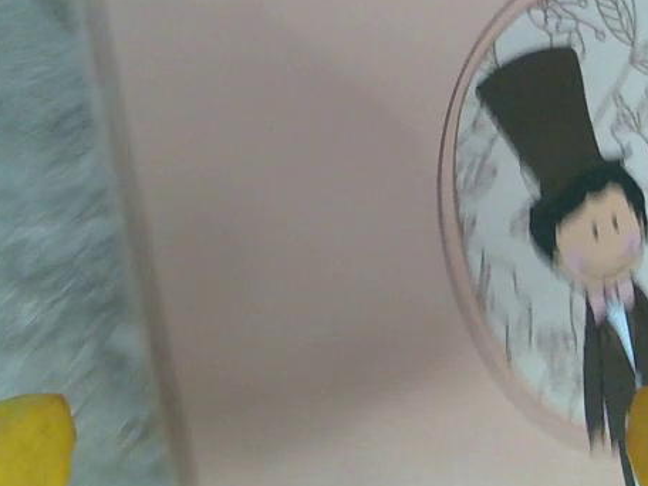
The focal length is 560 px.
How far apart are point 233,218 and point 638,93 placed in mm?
185

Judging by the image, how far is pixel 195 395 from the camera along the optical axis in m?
0.184

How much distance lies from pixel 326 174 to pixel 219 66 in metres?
0.052

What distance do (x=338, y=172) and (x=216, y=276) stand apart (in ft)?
0.183

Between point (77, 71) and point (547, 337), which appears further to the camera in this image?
point (547, 337)

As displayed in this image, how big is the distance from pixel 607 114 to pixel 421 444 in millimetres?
156

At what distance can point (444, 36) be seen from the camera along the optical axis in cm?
21.0

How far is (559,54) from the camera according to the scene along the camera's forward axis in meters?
0.226

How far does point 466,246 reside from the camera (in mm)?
213

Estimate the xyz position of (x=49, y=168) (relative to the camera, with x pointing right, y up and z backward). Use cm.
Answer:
(-8.4, 2.3, -17.0)

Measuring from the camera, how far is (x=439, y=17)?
209 mm

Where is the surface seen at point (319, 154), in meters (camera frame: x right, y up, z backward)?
(-0.002, 0.031, -0.195)

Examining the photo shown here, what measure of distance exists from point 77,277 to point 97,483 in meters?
0.064

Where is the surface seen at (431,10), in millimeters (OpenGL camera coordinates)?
(41, 89, -208)

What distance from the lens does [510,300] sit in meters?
0.219

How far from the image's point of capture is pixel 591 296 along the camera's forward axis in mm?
230

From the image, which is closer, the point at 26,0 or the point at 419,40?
the point at 26,0

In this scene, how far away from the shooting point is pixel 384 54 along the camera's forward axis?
7.98 inches

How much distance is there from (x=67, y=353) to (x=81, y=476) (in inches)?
1.50

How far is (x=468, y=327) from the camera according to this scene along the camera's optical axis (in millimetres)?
213
